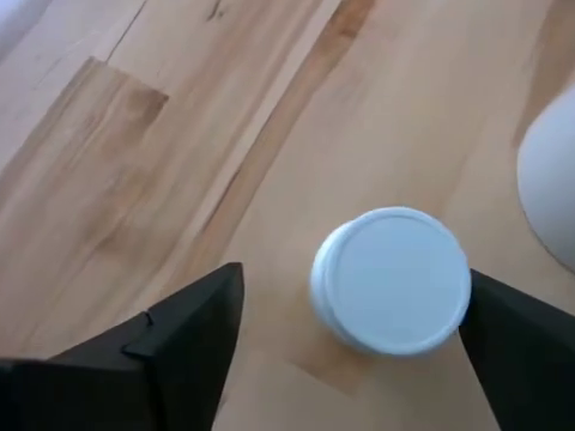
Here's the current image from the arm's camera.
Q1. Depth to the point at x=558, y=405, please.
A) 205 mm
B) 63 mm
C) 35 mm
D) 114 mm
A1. B)

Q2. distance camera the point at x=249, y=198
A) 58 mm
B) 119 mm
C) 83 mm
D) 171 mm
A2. D)

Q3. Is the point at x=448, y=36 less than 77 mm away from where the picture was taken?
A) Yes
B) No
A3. B)

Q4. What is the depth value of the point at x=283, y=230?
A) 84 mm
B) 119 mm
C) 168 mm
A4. C)

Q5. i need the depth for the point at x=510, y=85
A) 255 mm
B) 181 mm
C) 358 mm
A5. B)

